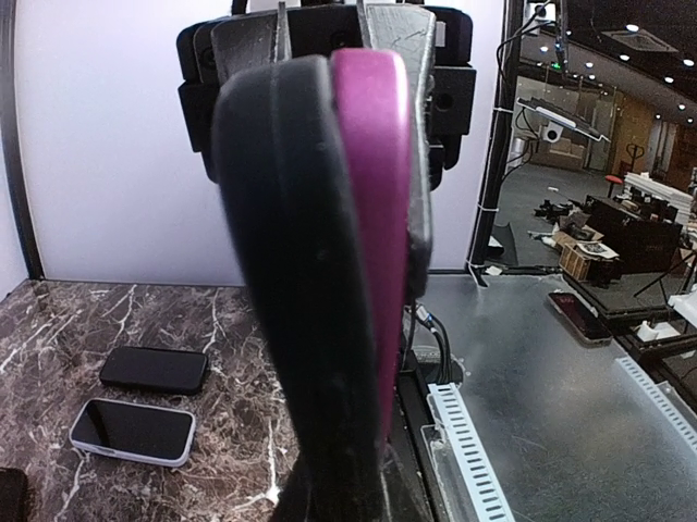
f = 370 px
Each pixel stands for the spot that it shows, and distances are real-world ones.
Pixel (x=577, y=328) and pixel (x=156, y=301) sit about 76.7 centimeters from each other.
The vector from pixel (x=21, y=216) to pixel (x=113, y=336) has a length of 42.6 centimeters.
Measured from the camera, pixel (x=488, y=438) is 39.1 centimeters away.
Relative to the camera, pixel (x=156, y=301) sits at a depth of 61.0 centimeters.
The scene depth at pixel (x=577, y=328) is 58.5 centimeters.
